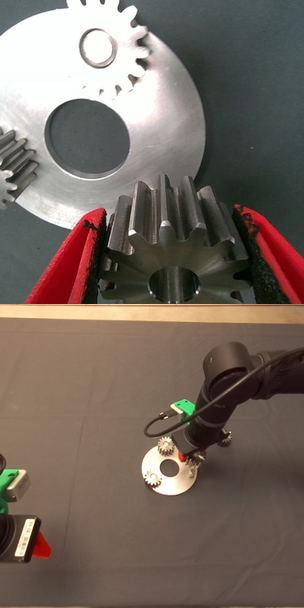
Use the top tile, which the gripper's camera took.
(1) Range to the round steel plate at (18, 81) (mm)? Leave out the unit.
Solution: 129
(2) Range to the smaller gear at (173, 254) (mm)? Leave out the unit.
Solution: 75
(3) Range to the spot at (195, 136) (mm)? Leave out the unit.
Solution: 143
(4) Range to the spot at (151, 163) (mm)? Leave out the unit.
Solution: 150
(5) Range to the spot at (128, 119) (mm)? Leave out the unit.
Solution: 139
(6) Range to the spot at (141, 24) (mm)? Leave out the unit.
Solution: 124
